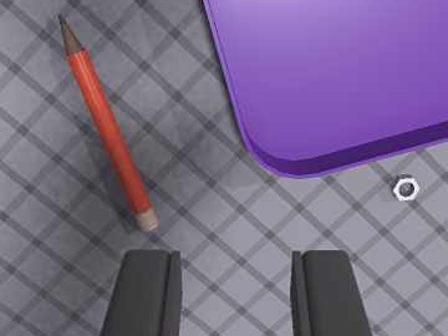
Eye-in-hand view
What's the depth to the nut at <409, 192> (centimetres)? No need to be exact. About 38 centimeters
How much distance separates the camera from the surface at <23, 215> (centimetres)? No need to be exact. About 38 centimeters
what is distance of the pen at <109, 129> to the camera
Report lengths in centimetres. No need to be exact. About 36 centimeters
distance camera the surface at <77, 232>
Report lengths in centimetres. No need to be exact. About 39 centimeters
How far away from the viewer does the surface at <170, 95> sit (centimetres)? No need to be exact. About 36 centimeters
Which one's nearer, the surface at <256, 284> or the surface at <225, 1>? The surface at <225, 1>
